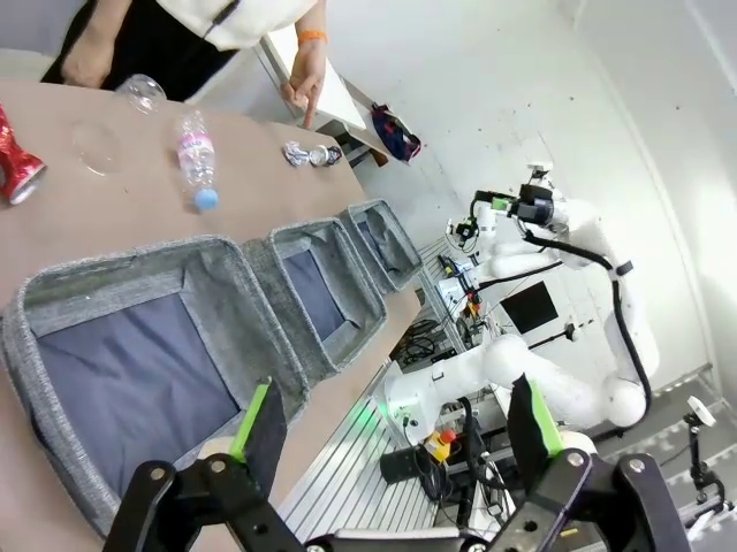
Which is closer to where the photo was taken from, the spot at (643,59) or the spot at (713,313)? spot at (643,59)
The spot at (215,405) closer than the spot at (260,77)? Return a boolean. True
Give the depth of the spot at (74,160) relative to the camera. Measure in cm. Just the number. 38
